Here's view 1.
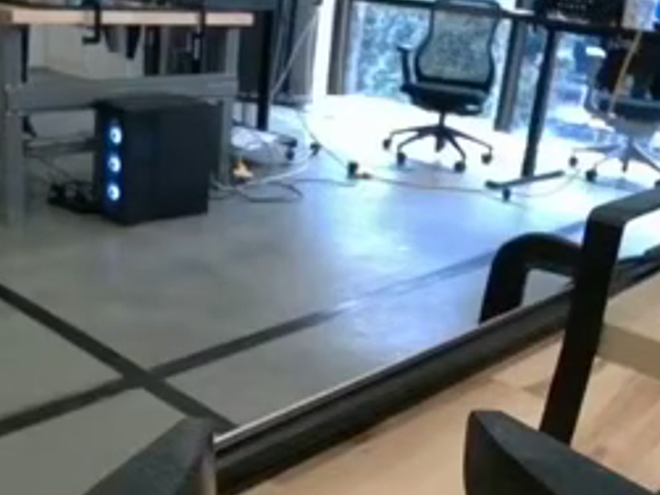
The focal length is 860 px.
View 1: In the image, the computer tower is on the left.
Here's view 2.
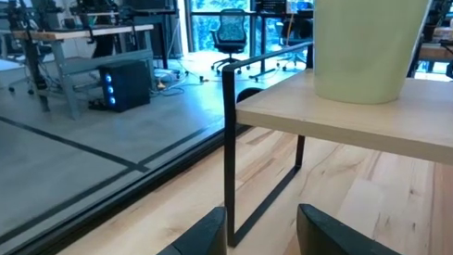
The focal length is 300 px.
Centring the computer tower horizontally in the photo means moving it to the right.
